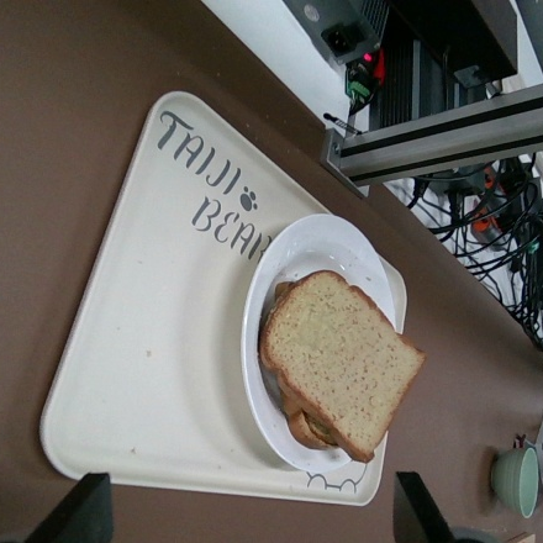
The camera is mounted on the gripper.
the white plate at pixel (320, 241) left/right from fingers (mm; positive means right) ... 43
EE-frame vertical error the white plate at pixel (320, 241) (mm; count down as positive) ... -93
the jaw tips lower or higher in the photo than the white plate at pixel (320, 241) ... lower
